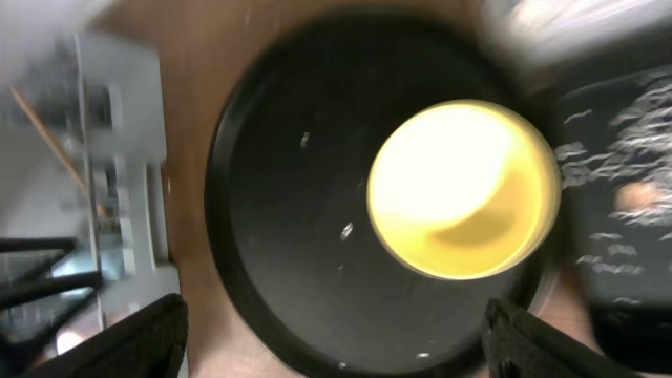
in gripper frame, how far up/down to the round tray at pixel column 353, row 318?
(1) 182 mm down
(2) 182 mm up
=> 1
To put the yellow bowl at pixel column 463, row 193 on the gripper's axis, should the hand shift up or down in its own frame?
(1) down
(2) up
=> 1
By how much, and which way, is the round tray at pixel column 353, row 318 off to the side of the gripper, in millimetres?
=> 19 mm right
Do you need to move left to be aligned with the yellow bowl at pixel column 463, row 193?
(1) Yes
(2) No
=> 2
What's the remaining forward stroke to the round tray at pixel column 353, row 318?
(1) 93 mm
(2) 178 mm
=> 2
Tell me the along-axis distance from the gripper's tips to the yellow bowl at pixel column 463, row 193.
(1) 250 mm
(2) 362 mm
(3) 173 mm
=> 3
